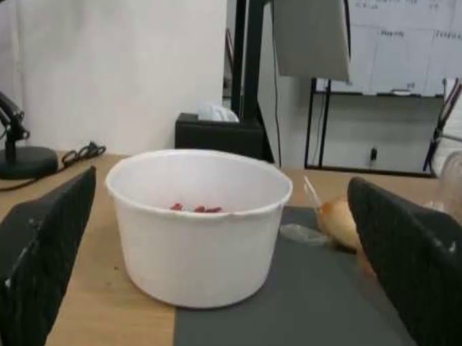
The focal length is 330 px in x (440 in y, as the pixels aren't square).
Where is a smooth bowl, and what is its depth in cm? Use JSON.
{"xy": [198, 229], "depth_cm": 32.2}
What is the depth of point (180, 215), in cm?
31.7
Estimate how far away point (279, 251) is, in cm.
48.0
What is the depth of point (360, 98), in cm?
292.5
